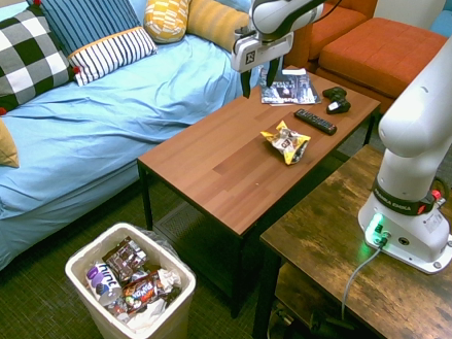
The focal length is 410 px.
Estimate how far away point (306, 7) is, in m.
0.785
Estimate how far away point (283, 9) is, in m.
0.813
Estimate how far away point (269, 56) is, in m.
1.058
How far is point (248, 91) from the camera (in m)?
1.082
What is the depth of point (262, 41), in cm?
101.2
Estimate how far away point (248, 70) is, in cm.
104.1
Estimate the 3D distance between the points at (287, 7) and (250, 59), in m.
0.227
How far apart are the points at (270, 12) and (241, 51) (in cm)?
16.7
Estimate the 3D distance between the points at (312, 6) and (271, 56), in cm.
29.3
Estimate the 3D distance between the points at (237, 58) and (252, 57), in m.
0.046
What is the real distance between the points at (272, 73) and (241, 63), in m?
0.155
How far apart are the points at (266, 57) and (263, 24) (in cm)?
21.0
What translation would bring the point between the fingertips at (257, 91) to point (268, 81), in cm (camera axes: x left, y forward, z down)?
-3.1, 1.6, -2.7
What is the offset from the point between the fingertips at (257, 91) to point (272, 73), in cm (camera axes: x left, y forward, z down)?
-3.9, -1.0, -4.8
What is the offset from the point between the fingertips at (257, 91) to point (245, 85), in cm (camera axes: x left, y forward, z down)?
3.8, -5.4, -1.4
